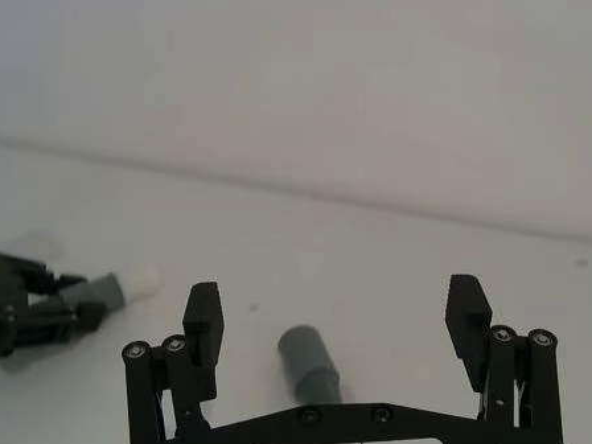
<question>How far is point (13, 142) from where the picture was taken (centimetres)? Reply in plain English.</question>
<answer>Approximately 53.6 centimetres.</answer>
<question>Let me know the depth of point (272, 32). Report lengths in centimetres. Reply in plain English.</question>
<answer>Point (272, 32) sits about 39.7 centimetres away.</answer>
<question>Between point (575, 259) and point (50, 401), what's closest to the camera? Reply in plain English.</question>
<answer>Closer: point (50, 401)</answer>
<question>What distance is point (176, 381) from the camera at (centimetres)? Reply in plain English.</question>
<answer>About 14.0 centimetres from the camera.</answer>
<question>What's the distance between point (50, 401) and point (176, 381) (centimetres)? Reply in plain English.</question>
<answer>Looks like 20.5 centimetres.</answer>
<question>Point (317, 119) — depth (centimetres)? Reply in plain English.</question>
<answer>It's roughly 42.9 centimetres from the lens.</answer>
